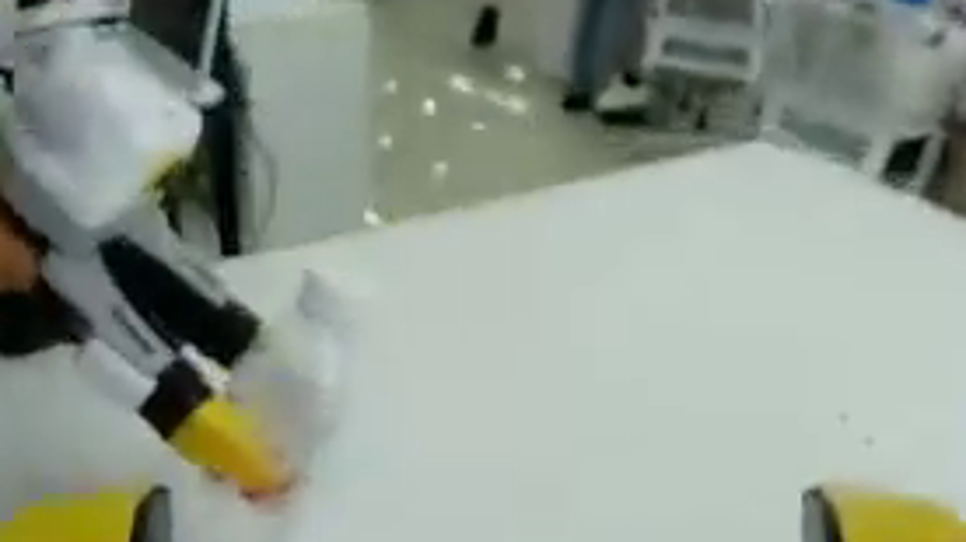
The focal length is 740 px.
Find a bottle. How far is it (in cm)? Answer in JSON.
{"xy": [295, 379], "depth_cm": 29.2}
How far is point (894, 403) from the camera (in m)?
0.522
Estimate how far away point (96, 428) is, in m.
0.448
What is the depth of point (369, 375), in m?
0.545
